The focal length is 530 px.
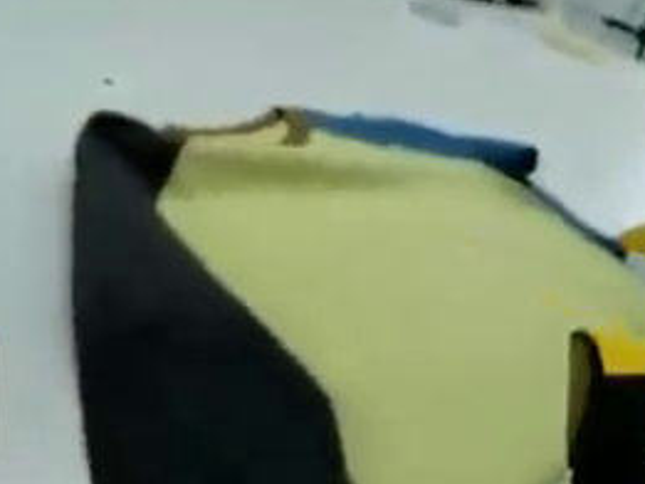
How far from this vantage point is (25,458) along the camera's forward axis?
0.173 meters

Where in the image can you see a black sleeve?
[198, 428]

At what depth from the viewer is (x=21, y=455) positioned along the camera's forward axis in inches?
6.84

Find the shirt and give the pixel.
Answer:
[443,307]

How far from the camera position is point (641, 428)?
74mm

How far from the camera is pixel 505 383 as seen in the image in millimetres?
268

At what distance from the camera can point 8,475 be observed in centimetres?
16.4

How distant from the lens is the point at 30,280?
9.95 inches

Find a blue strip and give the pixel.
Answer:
[443,141]
